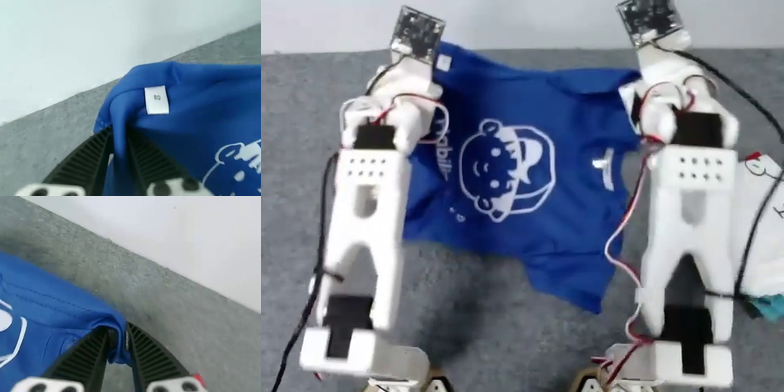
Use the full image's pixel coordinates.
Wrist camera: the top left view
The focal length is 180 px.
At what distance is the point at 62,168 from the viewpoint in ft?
0.284

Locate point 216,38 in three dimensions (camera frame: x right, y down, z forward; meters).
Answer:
(0.169, -0.117, 0.361)

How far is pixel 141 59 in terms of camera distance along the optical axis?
1.198 feet

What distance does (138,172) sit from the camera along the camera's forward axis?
0.087 metres

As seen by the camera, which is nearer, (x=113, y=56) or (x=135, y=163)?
(x=135, y=163)

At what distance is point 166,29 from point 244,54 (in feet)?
0.471

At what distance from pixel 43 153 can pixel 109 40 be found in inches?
9.26

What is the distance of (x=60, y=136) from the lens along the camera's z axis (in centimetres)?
34.6

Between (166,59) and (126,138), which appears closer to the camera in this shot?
(126,138)

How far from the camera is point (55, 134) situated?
13.86 inches

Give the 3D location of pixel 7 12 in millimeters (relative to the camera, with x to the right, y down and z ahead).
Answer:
(-167, -118, 252)

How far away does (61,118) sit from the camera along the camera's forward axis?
36.9 centimetres

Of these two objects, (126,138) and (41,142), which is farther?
(41,142)

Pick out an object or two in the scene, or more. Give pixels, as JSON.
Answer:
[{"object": "small white size tag", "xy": [156, 100]}]

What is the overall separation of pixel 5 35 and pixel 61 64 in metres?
0.091

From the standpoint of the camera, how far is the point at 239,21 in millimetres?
343

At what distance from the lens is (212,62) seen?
0.335 meters

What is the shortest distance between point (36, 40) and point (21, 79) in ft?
0.298
